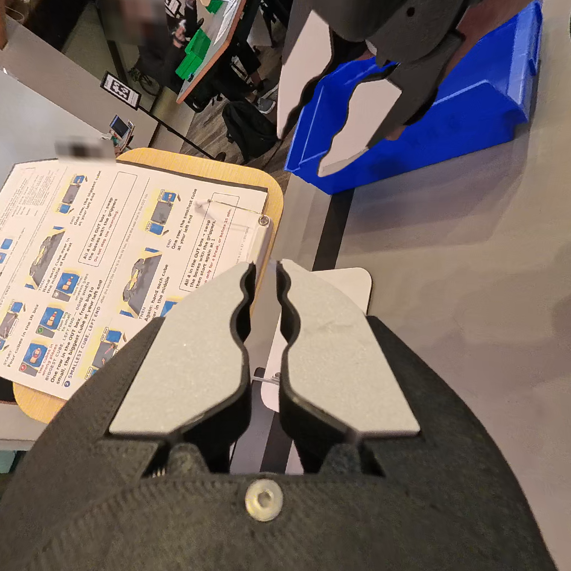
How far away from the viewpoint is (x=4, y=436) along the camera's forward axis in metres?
2.88

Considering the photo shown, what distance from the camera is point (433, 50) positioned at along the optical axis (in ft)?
0.54

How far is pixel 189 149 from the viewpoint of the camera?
441.4 centimetres

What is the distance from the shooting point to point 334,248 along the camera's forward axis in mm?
496

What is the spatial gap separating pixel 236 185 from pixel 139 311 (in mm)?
187

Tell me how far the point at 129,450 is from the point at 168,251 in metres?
0.32

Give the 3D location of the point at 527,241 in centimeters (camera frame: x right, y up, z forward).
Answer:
(23.4, 4.3, 31.3)

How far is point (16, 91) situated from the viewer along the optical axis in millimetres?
3392

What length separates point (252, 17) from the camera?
2031 millimetres

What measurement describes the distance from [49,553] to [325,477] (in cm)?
4.2

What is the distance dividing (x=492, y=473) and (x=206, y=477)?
5.2 cm

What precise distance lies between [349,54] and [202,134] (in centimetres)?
451.2

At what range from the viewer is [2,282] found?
0.36 m

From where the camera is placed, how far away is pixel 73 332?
320mm

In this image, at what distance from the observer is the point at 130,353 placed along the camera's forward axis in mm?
78

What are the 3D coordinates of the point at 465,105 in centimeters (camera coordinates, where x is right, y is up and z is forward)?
(17.8, 18.1, 32.0)

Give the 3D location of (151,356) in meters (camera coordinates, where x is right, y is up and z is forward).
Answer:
(-0.036, -0.018, 0.077)
